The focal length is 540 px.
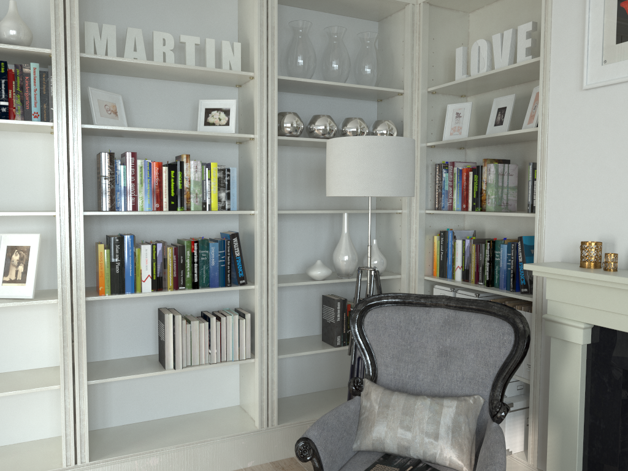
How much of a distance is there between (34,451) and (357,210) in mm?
2118

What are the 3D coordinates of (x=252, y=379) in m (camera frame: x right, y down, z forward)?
(-0.35, 0.82, 3.10)

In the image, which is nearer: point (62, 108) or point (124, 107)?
point (62, 108)

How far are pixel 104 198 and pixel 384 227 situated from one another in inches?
69.8

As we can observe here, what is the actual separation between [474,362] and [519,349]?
198 millimetres

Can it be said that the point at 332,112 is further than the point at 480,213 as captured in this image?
Yes

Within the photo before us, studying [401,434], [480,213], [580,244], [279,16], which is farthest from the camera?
[279,16]

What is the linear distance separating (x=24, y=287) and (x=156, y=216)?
77 centimetres

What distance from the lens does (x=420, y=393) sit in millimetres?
2327

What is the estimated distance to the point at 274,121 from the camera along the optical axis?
2917mm

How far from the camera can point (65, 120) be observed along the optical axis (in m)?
2.46

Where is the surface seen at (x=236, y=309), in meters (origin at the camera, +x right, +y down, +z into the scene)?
(-0.44, 0.42, 3.10)

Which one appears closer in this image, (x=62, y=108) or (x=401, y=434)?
(x=401, y=434)

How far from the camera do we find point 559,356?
7.42ft

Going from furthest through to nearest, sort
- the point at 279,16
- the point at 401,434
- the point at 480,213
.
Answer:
the point at 279,16 → the point at 480,213 → the point at 401,434

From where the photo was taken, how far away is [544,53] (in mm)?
2473

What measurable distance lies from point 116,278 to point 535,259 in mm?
2009

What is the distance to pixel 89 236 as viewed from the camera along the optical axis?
289 cm

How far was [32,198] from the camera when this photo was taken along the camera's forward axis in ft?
9.04

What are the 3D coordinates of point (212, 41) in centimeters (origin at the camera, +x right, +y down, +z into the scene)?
(-54, -103, 290)

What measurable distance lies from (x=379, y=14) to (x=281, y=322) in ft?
6.73

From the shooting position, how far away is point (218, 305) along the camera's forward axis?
323cm

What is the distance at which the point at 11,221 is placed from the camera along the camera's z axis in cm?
272
